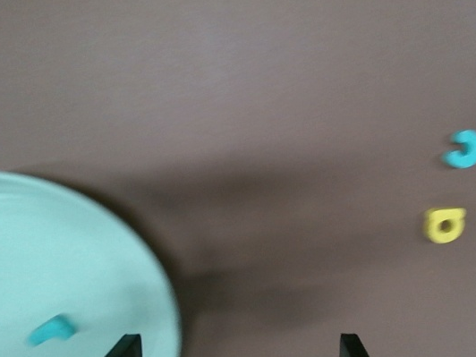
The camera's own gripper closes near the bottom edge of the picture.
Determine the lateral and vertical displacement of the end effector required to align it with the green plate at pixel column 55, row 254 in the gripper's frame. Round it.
12 cm left, then 3 cm up

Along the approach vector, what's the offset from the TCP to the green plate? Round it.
around 5 cm

